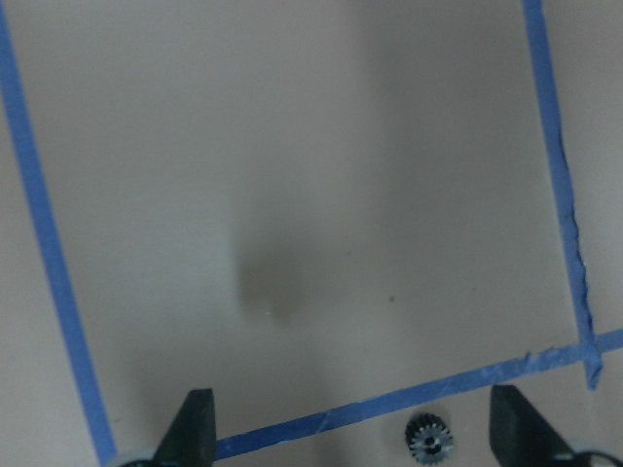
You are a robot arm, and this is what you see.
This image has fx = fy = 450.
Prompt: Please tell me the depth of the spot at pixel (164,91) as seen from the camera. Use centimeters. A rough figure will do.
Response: 21 centimeters.

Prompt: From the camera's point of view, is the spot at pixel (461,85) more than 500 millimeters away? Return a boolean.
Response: False

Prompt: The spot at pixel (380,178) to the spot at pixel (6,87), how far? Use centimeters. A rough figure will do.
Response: 18 centimeters.

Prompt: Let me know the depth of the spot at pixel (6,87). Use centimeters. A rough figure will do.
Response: 20 centimeters.

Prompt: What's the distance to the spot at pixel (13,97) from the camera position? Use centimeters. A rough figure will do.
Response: 20 centimeters.

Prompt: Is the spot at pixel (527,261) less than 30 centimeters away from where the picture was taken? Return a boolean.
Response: True

